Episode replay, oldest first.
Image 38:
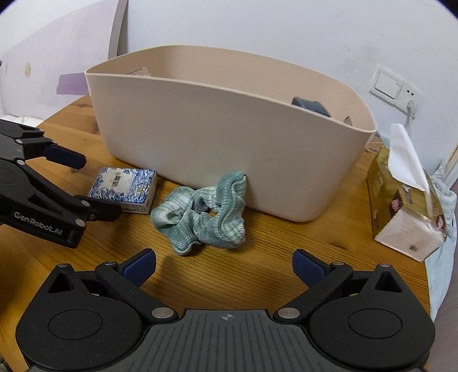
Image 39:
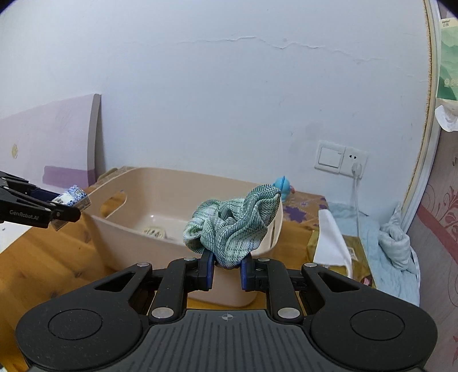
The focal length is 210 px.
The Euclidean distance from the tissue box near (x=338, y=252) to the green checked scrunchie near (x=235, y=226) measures 265 mm.
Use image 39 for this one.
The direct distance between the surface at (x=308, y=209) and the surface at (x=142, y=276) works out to 558 mm.
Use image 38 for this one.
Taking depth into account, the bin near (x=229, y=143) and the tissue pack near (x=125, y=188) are 108 mm apart.
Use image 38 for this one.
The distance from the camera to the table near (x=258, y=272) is 173 mm.
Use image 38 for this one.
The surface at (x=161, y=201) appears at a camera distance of 208 mm.
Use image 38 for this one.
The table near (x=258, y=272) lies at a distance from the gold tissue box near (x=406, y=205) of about 168 mm.
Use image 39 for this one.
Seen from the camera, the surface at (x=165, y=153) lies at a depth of 703 mm.
